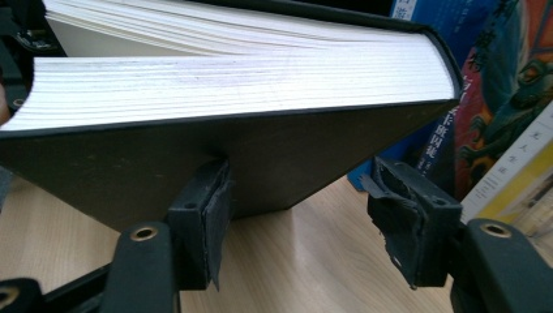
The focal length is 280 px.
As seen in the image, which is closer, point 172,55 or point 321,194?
point 172,55

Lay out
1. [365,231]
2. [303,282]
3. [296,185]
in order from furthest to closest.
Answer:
[365,231] → [303,282] → [296,185]

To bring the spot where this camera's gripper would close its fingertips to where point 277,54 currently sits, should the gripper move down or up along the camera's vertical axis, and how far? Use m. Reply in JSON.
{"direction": "up", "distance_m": 0.038}

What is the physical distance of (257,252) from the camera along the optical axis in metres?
0.248

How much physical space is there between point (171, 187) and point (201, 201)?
0.063 m

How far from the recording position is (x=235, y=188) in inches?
6.63

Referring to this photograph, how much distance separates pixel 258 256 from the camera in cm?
24.6

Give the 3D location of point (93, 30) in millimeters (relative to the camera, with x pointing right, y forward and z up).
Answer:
(-63, 97, 43)

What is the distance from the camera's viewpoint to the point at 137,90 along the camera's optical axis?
7.2cm

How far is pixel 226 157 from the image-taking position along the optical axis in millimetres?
97

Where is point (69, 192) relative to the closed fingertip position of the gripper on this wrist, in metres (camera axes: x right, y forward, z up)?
(-0.095, 0.005, -0.008)

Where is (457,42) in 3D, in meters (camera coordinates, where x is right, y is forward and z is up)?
(0.151, 0.235, 0.095)

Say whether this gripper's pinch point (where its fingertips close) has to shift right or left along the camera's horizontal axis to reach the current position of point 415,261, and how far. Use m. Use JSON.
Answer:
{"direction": "right", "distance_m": 0.028}

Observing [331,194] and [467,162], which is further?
[331,194]

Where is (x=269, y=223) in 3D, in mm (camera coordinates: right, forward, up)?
(-6, 274, -65)

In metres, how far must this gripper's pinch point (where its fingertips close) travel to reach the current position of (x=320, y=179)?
0.084

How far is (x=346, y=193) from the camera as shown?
1.042 feet

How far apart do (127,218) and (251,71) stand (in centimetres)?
14.4

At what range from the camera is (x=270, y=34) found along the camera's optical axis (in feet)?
0.286

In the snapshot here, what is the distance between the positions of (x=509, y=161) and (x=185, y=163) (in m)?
0.216

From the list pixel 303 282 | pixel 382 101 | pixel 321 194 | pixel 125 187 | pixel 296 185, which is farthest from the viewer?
pixel 321 194

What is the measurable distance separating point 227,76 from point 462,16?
23.4 centimetres

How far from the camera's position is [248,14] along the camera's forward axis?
87 millimetres

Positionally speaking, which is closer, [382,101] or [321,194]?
[382,101]

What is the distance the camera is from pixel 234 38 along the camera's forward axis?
8.4 cm

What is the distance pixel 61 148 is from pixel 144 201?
0.068 meters

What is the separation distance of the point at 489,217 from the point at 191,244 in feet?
0.835
